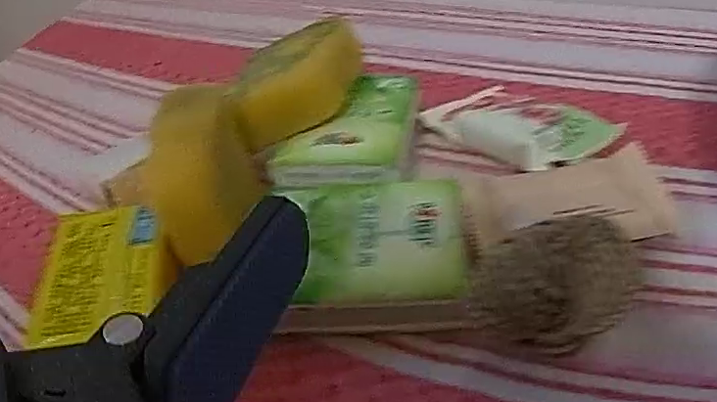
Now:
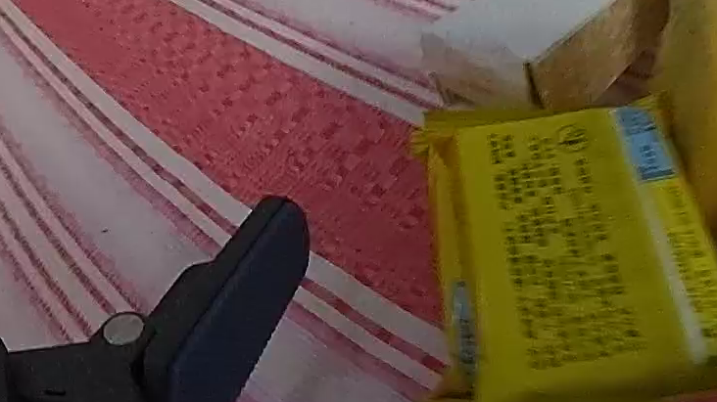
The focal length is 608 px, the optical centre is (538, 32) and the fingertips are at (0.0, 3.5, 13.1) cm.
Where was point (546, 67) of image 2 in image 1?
[116, 184]
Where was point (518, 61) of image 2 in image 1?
[101, 182]
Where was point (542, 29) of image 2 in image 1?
[124, 162]
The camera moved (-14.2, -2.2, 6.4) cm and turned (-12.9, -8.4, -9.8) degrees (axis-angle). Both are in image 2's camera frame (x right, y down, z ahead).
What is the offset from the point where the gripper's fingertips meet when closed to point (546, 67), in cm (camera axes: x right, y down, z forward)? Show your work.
Match in image 1: (116, 184)
Lens distortion: too large to triangulate
Estimated depth: about 15.9 cm
Right of the camera = (x - centre x) * depth / focal length = (546 - 538) * 15.9 / 608 = 0.2 cm
Down from the camera = (y - centre y) * depth / focal length = (67 - 32) * 15.9 / 608 = 0.9 cm
Offset = (right, down, depth) - fingertips = (0.2, 0.9, 15.9) - (0.0, 3.5, 13.1) = (0.2, -2.6, 2.8) cm
Between the fingers? no
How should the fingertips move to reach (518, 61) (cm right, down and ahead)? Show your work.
Match in image 1: (101, 182)
Lens distortion: too large to triangulate
Estimated depth: about 15.7 cm
Right of the camera = (x - centre x) * depth / focal length = (518 - 538) * 15.7 / 608 = -0.5 cm
Down from the camera = (y - centre y) * depth / focal length = (61 - 32) * 15.7 / 608 = 0.7 cm
Offset = (right, down, depth) - fingertips = (-0.5, 0.7, 15.7) - (0.0, 3.5, 13.1) = (-0.5, -2.8, 2.6) cm
Between the fingers? no
